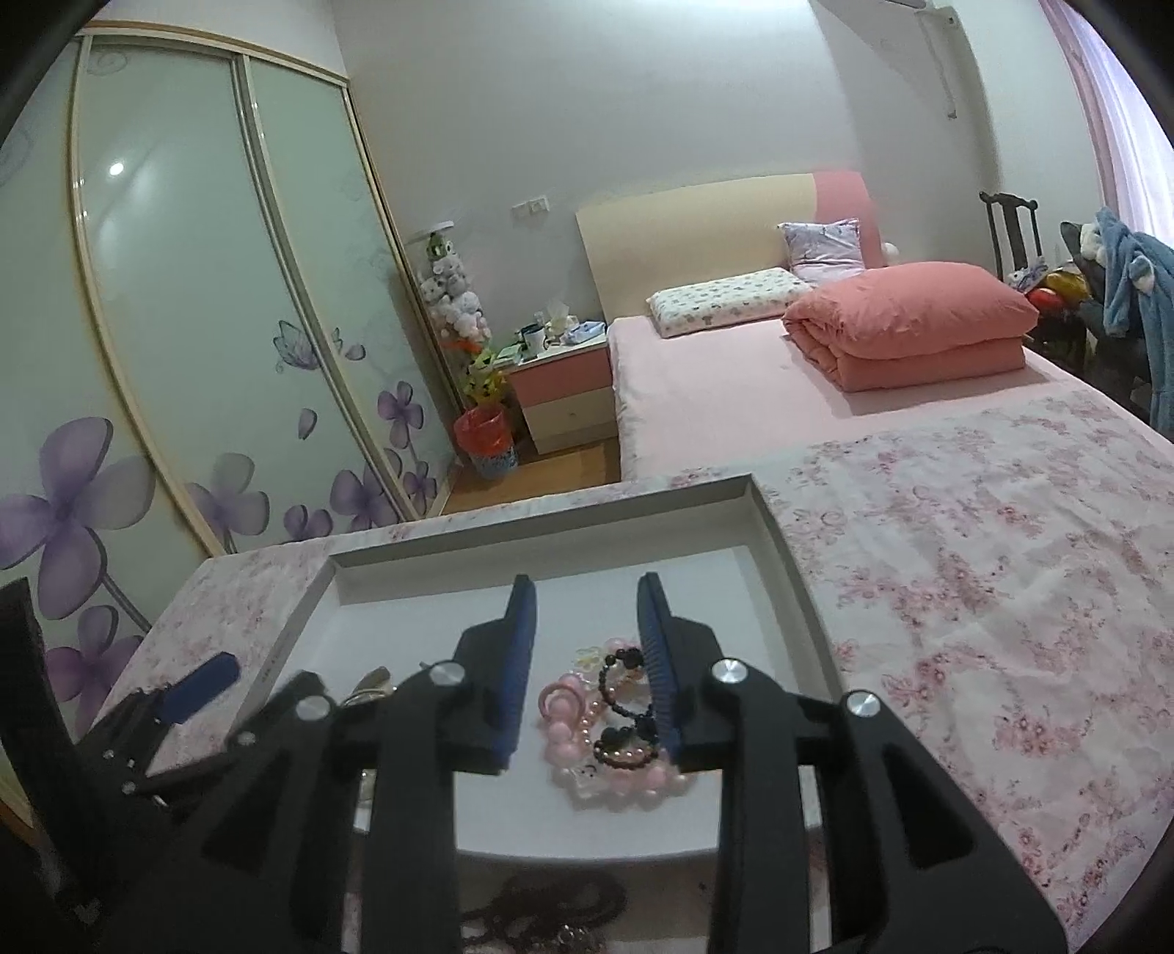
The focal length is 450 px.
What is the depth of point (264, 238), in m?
1.06
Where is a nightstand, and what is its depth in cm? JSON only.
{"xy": [564, 385], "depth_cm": 194.1}
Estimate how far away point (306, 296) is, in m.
1.24
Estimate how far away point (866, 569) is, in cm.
21.6
